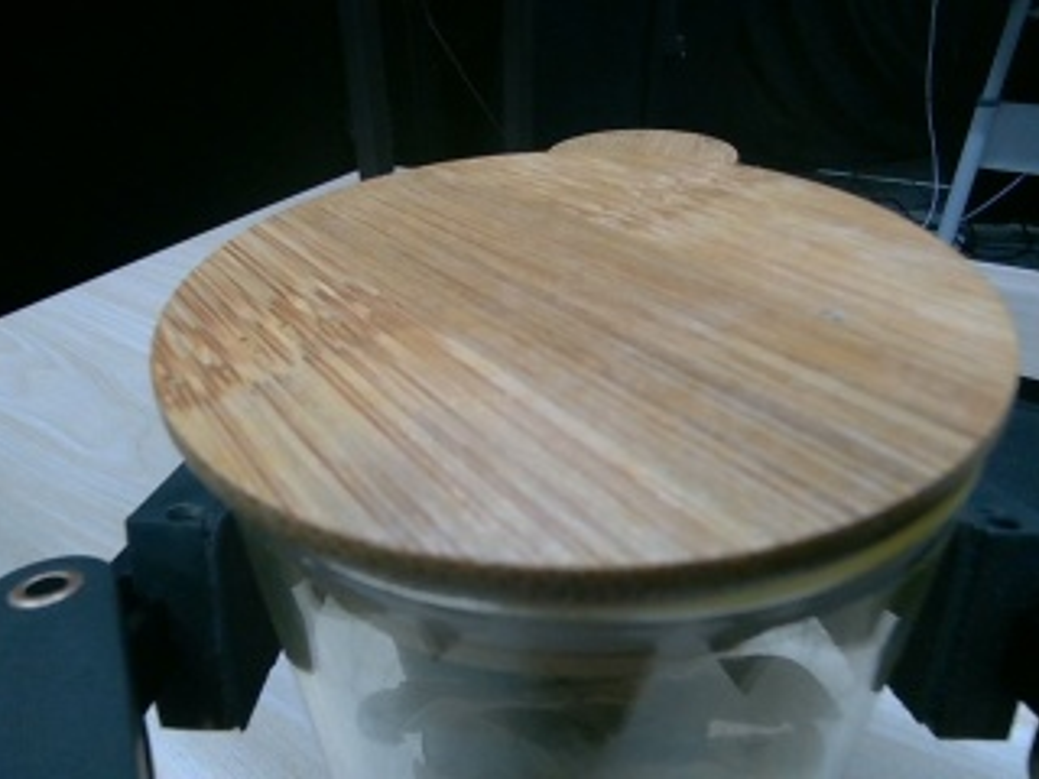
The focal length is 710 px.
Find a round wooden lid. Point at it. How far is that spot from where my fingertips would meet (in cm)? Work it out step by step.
Where the fingertips would meet: at (548, 430), depth: about 11.2 cm
Round wooden lid: at (586, 355), depth: about 6.4 cm
Forward = object depth - fingertip depth = 6.4 - 11.2 = -4.8 cm
Right of the fingertips: about 0.0 cm
Down from the fingertips: about -1.0 cm
Distance = sqrt(forward^2 + right^2 + down^2) = sqrt((-4.8)^2 + 0.0^2 + (-1.0)^2) = 4.9 cm
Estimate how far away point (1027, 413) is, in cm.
25.7
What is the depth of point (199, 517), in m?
0.070
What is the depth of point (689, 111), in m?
1.713
